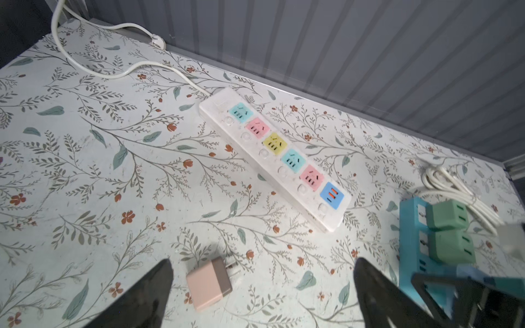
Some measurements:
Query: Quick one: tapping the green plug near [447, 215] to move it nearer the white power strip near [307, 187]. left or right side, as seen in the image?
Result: right
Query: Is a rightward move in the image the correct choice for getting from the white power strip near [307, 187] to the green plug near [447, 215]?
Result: yes
